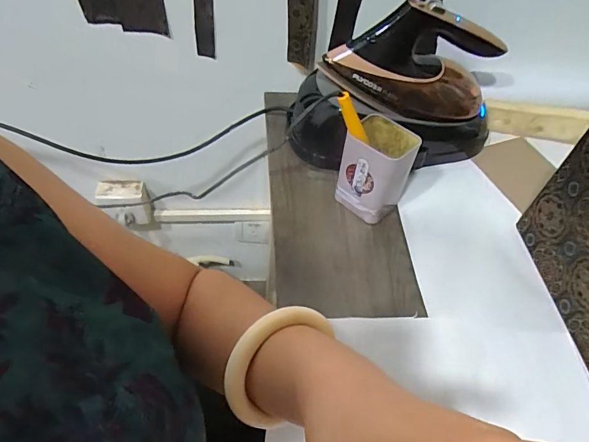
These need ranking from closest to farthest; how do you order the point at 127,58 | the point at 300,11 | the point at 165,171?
the point at 300,11 < the point at 127,58 < the point at 165,171

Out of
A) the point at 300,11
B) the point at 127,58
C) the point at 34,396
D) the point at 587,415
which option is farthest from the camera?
the point at 127,58

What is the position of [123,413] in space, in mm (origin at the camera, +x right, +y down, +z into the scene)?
(-88, 100, 227)

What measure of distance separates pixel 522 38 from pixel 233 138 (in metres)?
0.597

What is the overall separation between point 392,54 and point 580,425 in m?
0.453

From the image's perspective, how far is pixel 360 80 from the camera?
1.719 ft

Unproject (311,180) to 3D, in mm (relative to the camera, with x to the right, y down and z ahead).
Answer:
(23, -55, 589)

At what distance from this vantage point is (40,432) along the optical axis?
19.1cm

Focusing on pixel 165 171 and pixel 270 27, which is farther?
pixel 165 171

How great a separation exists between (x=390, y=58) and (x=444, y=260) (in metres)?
0.259

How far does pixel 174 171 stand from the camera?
791 millimetres

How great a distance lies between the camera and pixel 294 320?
26.6 centimetres

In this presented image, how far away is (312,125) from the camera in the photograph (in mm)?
584

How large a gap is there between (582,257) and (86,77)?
704 millimetres

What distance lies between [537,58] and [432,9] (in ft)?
1.725

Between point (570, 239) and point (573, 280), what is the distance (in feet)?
0.150

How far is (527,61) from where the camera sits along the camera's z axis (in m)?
0.879

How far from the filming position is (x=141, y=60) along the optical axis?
0.633 meters

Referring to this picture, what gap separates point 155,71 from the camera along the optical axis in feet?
2.113

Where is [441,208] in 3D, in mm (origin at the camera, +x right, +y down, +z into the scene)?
(195, -16, 567)

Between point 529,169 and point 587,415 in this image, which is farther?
point 529,169

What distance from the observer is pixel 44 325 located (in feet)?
0.685

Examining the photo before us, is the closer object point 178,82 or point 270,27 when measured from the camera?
point 270,27
